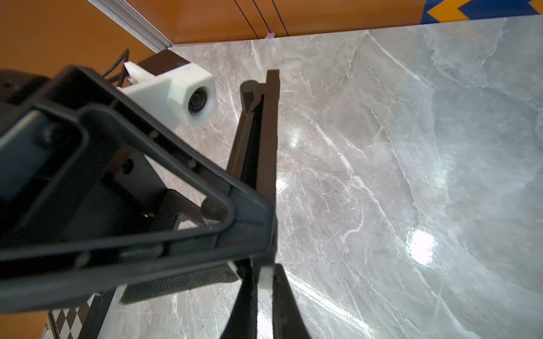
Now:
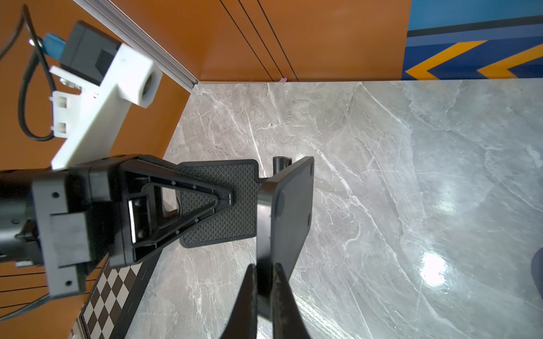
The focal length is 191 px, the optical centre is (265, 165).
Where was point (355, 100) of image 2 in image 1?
[359, 54]
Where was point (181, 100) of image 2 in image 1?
hidden
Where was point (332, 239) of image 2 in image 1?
[328, 229]
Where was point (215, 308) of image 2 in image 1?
[192, 308]
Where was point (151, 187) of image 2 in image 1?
moved
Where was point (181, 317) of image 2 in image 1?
[156, 316]
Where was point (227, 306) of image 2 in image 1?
[205, 306]
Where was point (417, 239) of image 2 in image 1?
[438, 230]
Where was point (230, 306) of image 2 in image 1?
[208, 306]
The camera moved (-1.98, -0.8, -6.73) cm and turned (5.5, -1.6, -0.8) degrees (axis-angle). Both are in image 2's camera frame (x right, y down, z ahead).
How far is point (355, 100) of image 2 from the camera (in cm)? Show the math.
Match in image 1: (359, 54)
Lens distortion: small, but non-square pixels can throw off triangulation
Estimated depth: about 34.8 cm
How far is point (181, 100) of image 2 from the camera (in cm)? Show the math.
Match in image 1: hidden, so can't triangulate
Estimated depth: about 66.7 cm
